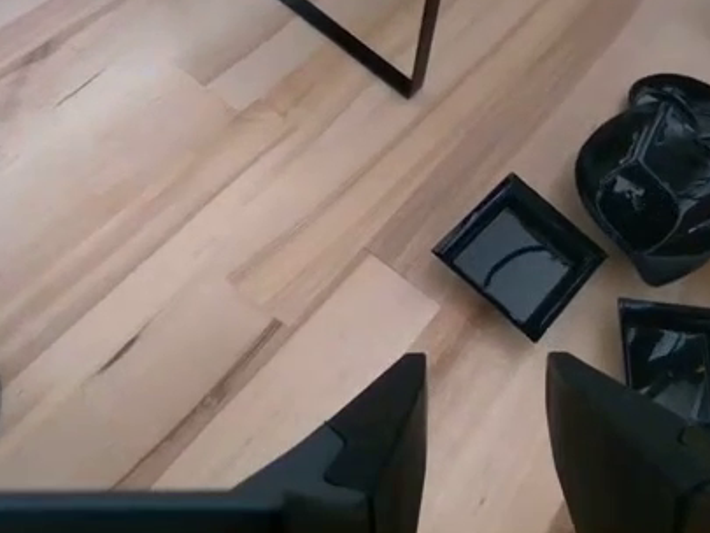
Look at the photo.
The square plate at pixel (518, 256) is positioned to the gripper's right.
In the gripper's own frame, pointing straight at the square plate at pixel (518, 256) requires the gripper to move down.
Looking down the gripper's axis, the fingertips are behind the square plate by 0.164 m.
